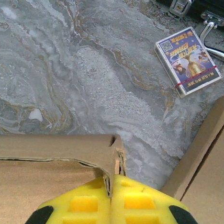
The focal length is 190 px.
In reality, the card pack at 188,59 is 63 mm wide.
